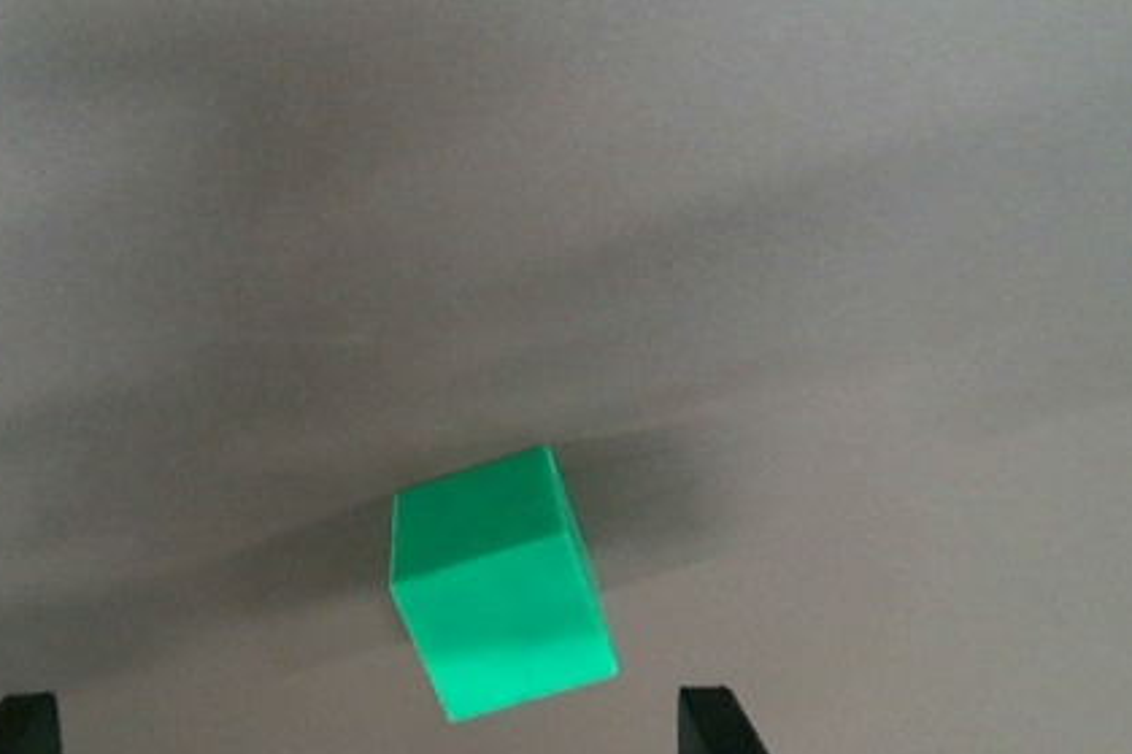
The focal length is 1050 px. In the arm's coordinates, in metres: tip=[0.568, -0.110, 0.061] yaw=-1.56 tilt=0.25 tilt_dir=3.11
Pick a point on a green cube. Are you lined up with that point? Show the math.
Green cube: pixel (493, 579)
Where the gripper would land: (387, 533)
Gap right in the image ≈ 0.021 m
Gap up in the image ≈ -0.001 m
Image right, in the arm's axes = (cos(yaw), sin(yaw)) = (cos(-1.56), sin(-1.56)) = (0.011, -1.000)
Image up, in the arm's axes = (-sin(yaw), cos(yaw)) = (1.000, 0.011)
Move = gap right × image right + gap up × image up = 0.021 × (0.011, -1.000) + (-0.001) × (1.000, 0.011) = (-0.001, -0.021) m
Goal = tip + move = (0.568, -0.110) + (-0.001, -0.021) = (0.567, -0.131) m
Length of the move = √((-0.001)² + (-0.021)²) = 0.021 m
Lined up (within 0.02 m)? 0.021 ≥ 0.02, so no
